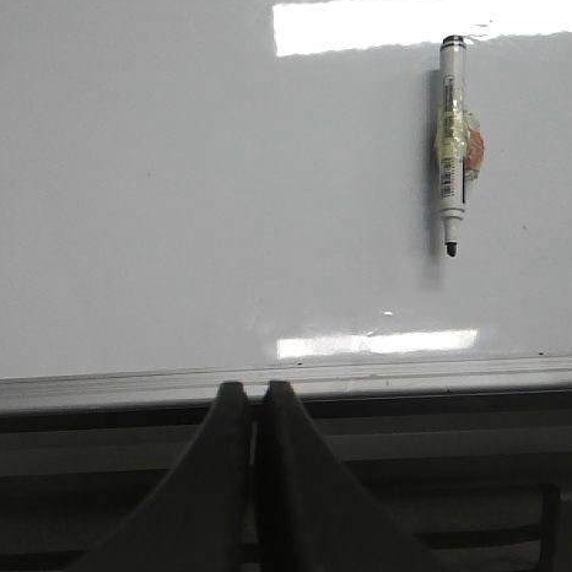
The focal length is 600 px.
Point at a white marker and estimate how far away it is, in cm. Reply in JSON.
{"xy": [454, 50], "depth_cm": 36.5}
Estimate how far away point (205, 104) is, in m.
0.381
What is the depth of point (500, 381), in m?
0.340
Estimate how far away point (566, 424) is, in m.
0.369
